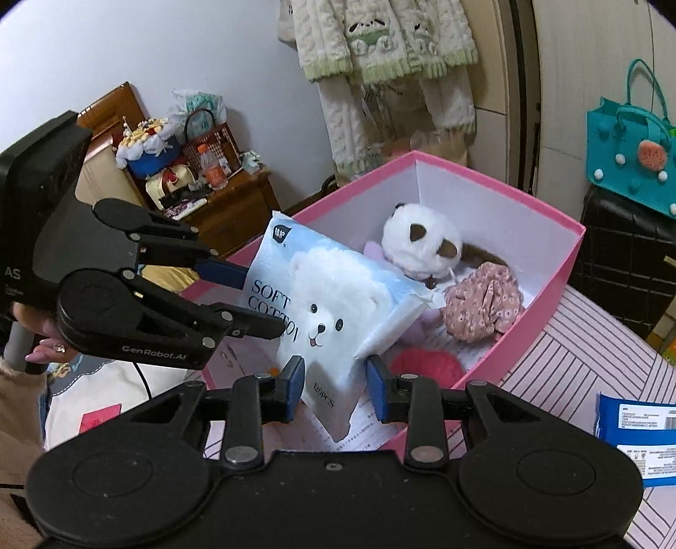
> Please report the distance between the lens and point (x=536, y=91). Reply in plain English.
The camera is 68.5 centimetres from point (x=536, y=91).
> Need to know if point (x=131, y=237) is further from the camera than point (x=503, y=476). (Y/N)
Y
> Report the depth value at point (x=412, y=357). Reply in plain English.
Approximately 24.7 centimetres.
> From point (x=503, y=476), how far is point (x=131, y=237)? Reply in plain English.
About 21.3 centimetres, straight-line.
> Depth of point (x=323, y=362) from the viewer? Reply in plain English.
16.3 centimetres, roughly.
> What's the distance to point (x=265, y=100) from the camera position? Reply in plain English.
I'd say 120.3 centimetres.
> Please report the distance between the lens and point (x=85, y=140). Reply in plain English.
Estimated at 12.3 centimetres.
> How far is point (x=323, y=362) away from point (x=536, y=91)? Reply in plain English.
About 108.2 centimetres apart.
